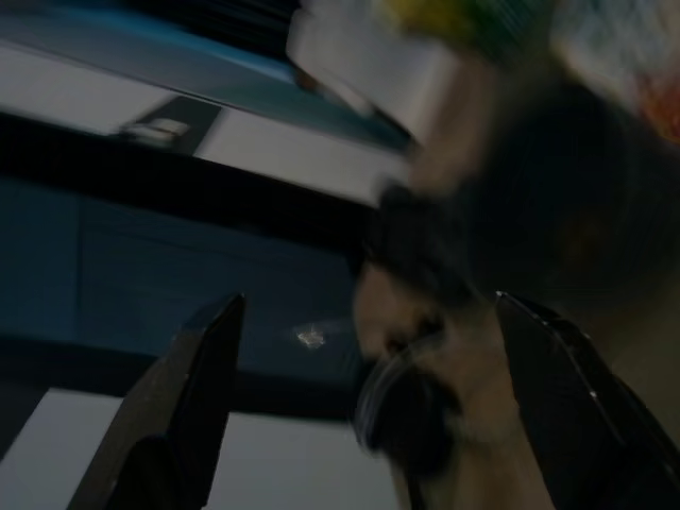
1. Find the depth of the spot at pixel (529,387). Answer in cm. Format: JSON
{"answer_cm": 9.0}
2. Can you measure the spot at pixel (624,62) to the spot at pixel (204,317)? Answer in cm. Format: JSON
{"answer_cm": 27.5}
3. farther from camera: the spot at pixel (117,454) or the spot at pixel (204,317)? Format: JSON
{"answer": "spot at pixel (204,317)"}
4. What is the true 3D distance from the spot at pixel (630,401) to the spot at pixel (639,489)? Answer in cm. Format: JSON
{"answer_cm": 1.3}
